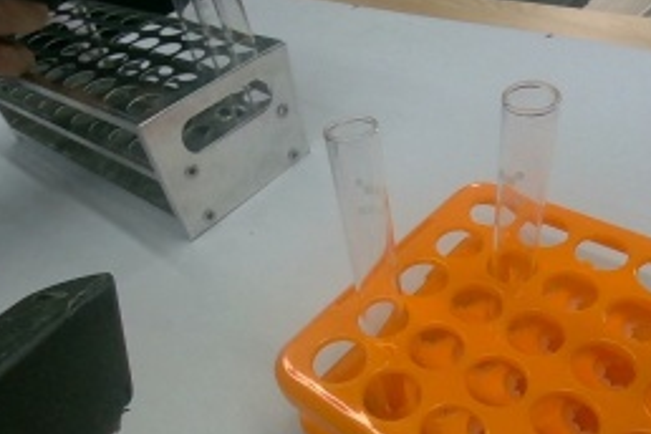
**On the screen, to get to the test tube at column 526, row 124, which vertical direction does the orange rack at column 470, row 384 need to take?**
Up.

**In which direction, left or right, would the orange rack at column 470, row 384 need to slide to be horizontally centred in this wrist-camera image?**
Left.

